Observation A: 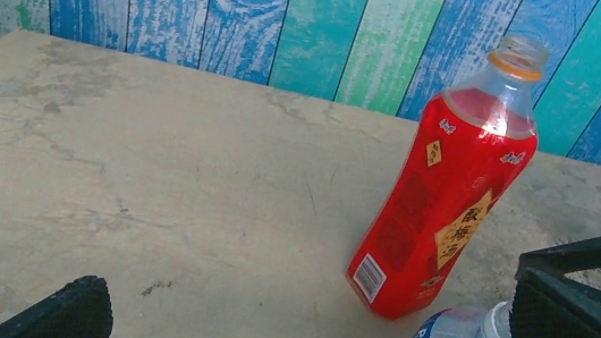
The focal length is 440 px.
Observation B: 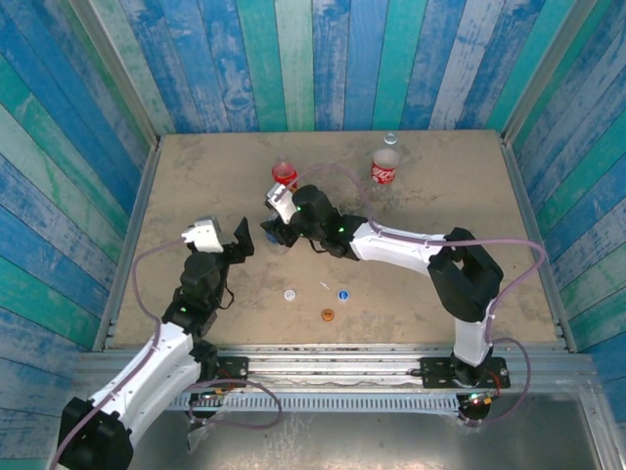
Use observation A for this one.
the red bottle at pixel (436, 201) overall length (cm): 21.4
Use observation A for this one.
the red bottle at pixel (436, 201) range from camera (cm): 27.3
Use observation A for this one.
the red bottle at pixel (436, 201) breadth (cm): 6.3
